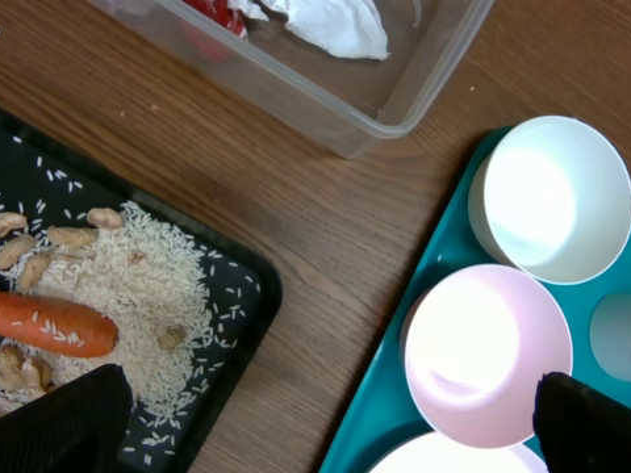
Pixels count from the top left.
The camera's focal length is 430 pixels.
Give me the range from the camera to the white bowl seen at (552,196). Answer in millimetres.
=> Approximately 338 mm.
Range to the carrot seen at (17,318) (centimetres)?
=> Its depth is about 25.7 cm.
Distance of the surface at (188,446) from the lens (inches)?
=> 11.0 in or so.
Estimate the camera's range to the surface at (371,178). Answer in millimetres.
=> Looks like 324 mm.
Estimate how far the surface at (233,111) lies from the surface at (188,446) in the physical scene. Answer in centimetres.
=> My estimate is 23.1 cm.
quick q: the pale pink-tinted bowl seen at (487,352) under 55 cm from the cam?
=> Yes
